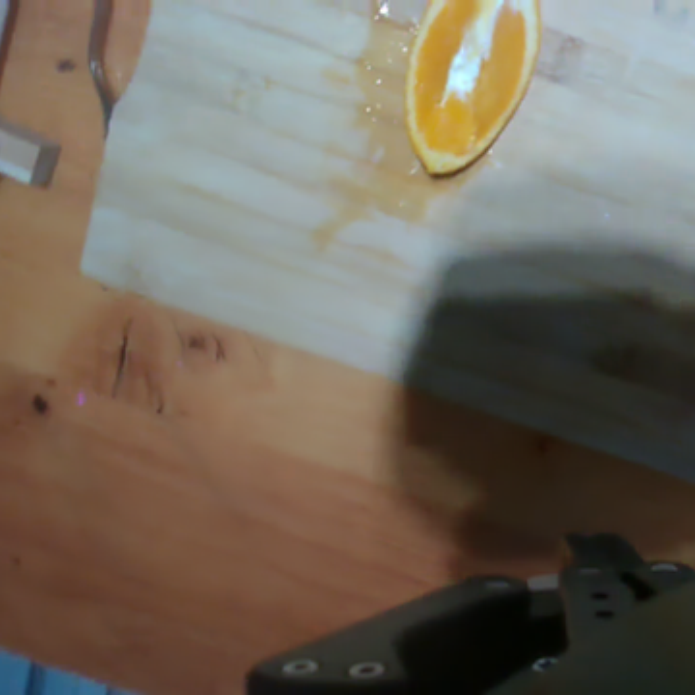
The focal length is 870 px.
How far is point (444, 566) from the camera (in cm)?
45.1
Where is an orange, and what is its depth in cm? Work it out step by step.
Pixel: (479, 35)
Endpoints: (406, 87), (526, 87)
Span in the image = 526 - 406 = 120 px
True span ≈ 4.9 cm
Depth = focal length · true span / span in the image = 870 · 4.9 / 120 = 35.5 cm
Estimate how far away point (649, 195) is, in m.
0.38
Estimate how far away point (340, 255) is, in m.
0.40
